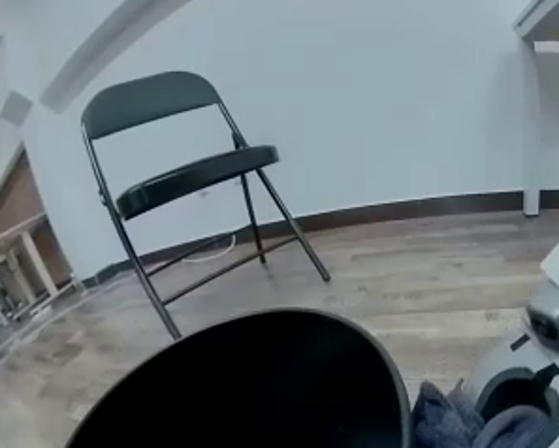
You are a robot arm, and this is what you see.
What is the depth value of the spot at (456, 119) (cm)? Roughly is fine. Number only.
103
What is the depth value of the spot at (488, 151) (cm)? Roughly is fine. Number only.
99
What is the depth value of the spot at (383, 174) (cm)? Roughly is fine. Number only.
126
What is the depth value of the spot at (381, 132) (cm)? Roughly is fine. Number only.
121
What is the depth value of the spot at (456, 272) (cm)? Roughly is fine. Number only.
64
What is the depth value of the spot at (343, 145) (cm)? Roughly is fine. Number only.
131
